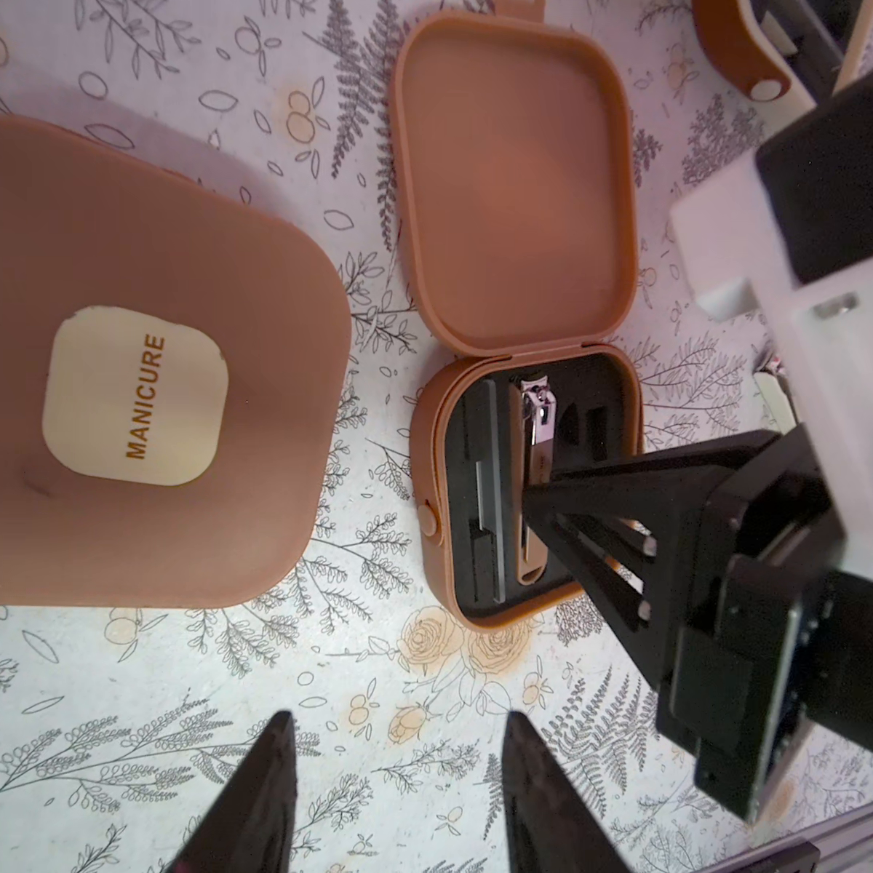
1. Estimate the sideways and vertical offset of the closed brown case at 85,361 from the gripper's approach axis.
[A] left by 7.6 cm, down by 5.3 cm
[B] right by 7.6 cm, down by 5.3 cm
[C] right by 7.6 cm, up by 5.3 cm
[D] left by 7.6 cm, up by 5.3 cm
[D] left by 7.6 cm, up by 5.3 cm
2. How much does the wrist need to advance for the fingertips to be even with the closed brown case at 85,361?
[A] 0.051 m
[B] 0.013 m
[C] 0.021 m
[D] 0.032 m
[A] 0.051 m
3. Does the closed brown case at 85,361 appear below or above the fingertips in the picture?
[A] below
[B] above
[B] above
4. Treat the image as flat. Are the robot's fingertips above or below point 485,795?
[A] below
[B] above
[B] above
